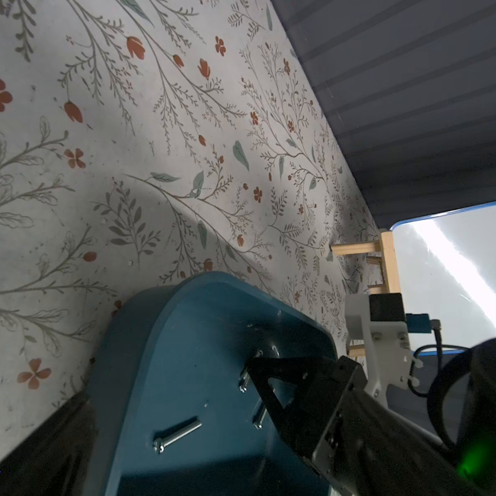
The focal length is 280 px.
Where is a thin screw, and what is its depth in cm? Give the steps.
Position in the image: (163, 441)
Opposite edges: (154, 448), (197, 419)
Size in pixels = sqrt((197 - 154)**2 + (448 - 419)**2) = 52 px
Real size ~ 3.7 cm
Depth = focal length * real size / size in pixels = 280 * 3.7 / 52 = 19.9 cm
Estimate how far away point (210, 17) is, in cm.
26.1
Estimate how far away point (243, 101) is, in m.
0.29
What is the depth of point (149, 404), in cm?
18.6
